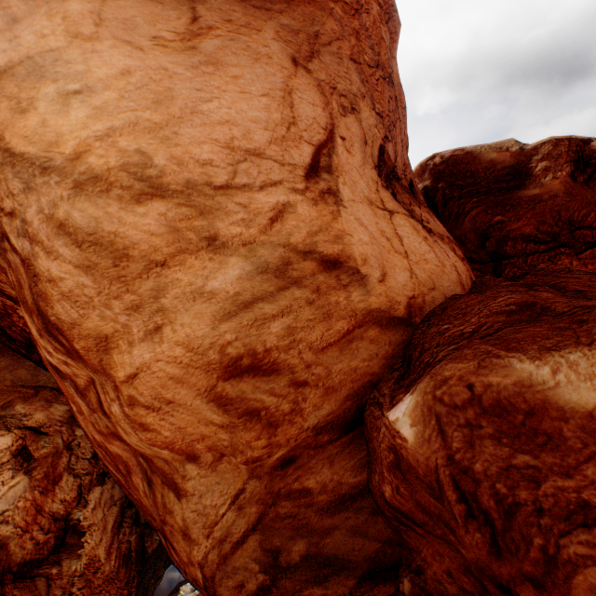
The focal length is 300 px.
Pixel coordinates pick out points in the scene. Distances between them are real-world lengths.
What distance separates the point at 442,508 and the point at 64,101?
10.3 metres

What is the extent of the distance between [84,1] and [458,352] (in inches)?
401

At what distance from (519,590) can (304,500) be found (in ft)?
13.2

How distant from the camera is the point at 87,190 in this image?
5383mm

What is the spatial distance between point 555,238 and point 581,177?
3.87 meters

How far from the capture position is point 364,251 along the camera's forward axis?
6.95 m

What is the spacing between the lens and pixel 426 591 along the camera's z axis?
22.0ft

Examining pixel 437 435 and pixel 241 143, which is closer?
pixel 437 435

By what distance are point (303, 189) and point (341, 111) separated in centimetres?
325

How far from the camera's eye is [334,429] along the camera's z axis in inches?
272

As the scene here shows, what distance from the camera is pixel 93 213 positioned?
5418 mm

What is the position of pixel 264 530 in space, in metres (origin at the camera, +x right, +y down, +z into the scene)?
(-0.79, 5.42, 6.95)

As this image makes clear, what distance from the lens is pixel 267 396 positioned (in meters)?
6.38

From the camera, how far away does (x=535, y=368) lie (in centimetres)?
434

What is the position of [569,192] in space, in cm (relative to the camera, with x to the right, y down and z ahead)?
(1475, -574, 1619)

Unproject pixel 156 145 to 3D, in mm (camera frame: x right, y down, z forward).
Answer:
(-2732, -2948, 5770)

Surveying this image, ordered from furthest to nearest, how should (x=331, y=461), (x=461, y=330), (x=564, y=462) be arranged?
(x=331, y=461) > (x=461, y=330) > (x=564, y=462)

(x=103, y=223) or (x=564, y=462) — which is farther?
(x=103, y=223)

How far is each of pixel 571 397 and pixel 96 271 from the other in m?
8.06

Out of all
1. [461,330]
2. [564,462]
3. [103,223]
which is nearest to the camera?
[564,462]

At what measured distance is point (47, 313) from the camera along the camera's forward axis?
252 inches

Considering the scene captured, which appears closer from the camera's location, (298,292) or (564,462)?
(564,462)

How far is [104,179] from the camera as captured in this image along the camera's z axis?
5441 mm
